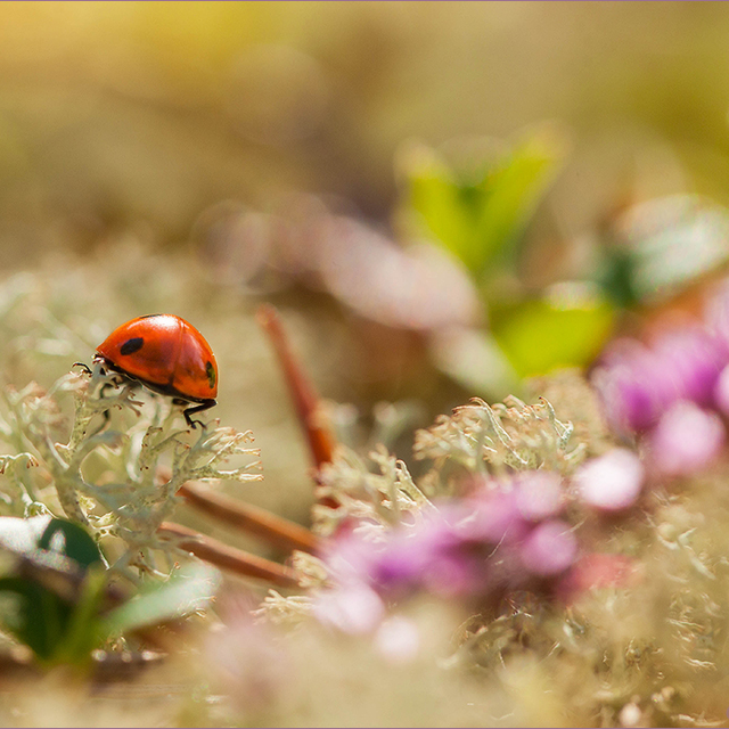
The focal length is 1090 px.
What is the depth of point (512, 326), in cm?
8.7
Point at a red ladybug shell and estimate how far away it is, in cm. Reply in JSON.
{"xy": [164, 357], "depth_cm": 6.3}
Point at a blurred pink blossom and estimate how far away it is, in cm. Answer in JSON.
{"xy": [686, 440], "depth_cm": 5.9}
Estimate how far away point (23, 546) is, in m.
0.05
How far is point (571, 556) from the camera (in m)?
0.06
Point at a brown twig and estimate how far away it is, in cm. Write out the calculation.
Position in the image: (300, 393)
Endpoints: (265, 304), (336, 505)
Apparent span = sqrt((336 - 265)^2 + (505 - 304)^2) = 213 px
Physical span: about 1.3 cm
Distance from the camera = focal length * physical span / apparent span = 1090 * 1.3 / 213 = 6.7 cm
